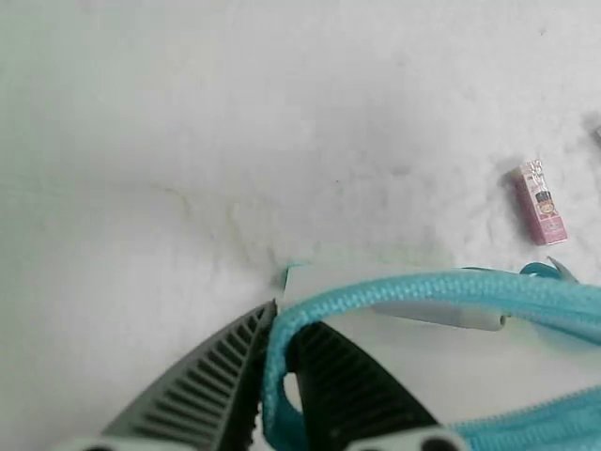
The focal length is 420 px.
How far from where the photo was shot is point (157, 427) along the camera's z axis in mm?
82

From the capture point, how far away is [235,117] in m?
0.30

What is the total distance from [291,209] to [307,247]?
0.094 ft

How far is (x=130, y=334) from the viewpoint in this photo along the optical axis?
286 mm

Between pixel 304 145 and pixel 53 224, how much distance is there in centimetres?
18.4

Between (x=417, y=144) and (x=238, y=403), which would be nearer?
(x=238, y=403)

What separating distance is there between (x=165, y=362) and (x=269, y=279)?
8.8 centimetres

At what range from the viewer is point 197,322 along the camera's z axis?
287mm

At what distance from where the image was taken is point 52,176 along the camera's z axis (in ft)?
0.98

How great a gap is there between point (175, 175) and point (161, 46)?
0.318 ft

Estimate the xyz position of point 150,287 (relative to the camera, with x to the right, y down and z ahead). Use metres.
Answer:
(-0.102, 0.042, 0.289)

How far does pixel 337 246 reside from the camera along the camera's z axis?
294 millimetres

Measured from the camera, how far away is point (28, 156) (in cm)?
30.2

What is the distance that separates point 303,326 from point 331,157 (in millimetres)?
198

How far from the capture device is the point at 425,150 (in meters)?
0.30

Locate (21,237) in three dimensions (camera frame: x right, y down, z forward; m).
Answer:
(-0.193, 0.007, 0.295)

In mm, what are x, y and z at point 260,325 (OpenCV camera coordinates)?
(-12, 29, 124)

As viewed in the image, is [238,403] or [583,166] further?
[583,166]

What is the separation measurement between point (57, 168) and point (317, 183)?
0.18m

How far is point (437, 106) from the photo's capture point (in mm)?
307

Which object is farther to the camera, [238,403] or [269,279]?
[269,279]
